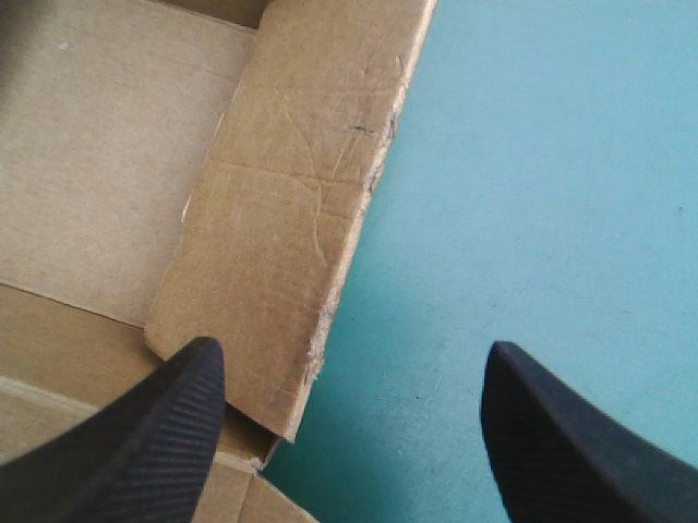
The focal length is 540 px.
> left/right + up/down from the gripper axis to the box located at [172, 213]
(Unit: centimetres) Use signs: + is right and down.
[-10.0, 2.2]
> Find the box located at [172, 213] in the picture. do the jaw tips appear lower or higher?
lower
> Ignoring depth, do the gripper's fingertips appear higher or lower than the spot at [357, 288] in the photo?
lower
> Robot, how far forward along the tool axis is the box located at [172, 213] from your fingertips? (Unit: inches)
7.3
